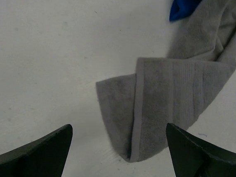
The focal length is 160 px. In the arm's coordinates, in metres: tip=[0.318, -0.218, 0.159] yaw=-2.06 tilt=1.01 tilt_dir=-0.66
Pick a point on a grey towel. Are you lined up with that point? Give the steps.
Grey towel: pixel (171, 102)
Where the gripper would land, going straight down: (101, 124)
Error right in the picture: about 0.126 m
Error up in the picture: about 0.041 m
Picture right, in the arm's axes = (cos(yaw), sin(yaw)) = (cos(-2.06), sin(-2.06)) = (-0.470, -0.883)
Picture up, in the arm's axes = (-sin(yaw), cos(yaw)) = (0.883, -0.470)
Move = error right * picture right + error up * picture up = 0.126 * (-0.470, -0.883) + 0.041 * (0.883, -0.470) = (-0.023, -0.131) m
New position = tip + move = (0.318, -0.218) + (-0.023, -0.131) = (0.295, -0.349) m
Distance to move = sqrt((-0.023)^2 + (-0.131)^2) = 0.133 m
Lined up (within 0.02 m)? 0.133 >= 0.02, so no
